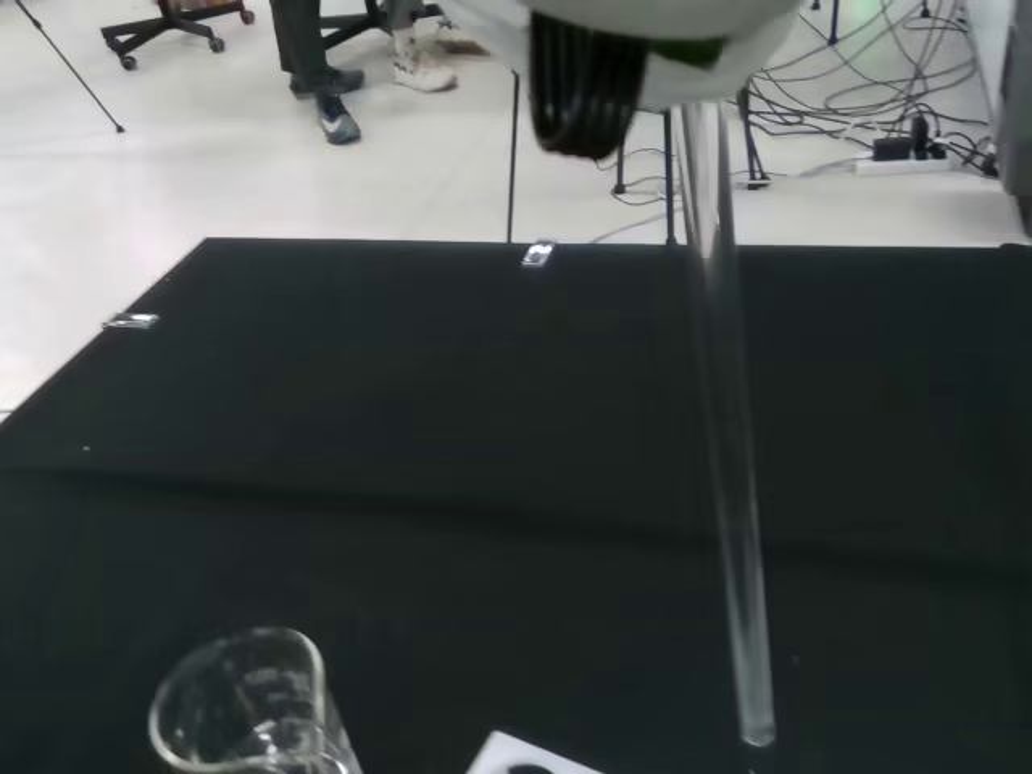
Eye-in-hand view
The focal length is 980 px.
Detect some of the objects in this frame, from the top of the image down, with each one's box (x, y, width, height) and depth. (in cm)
black office chair: [102, 0, 153, 71]; 429.6 cm
white power strip: [855, 158, 98, 19]; 265.2 cm
clear glass beaker: [148, 629, 213, 145]; 43.5 cm

